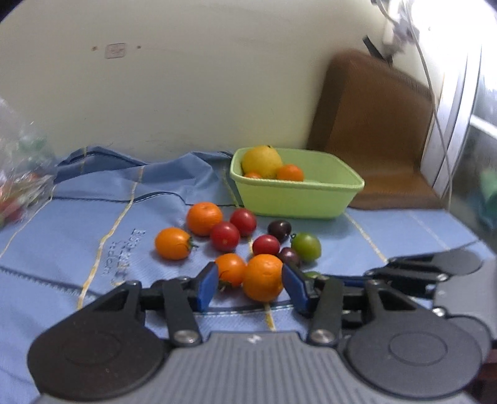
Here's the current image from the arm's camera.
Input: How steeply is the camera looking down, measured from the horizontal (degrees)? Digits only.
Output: 29
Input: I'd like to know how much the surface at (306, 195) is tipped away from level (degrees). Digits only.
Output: 73
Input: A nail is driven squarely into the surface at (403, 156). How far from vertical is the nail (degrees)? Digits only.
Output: 88
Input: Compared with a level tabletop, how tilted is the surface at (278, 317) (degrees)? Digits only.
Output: 0
